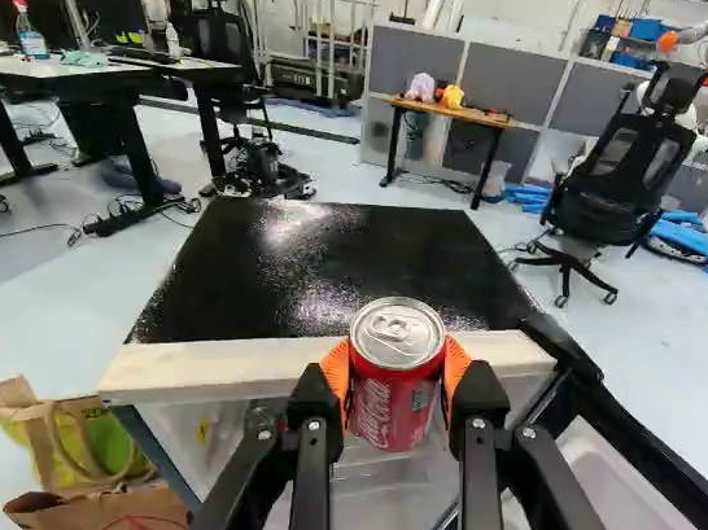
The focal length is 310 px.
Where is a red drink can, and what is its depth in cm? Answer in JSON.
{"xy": [397, 333], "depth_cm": 18.7}
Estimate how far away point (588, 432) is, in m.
0.32
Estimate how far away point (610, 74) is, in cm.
247.9
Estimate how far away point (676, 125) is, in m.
1.28
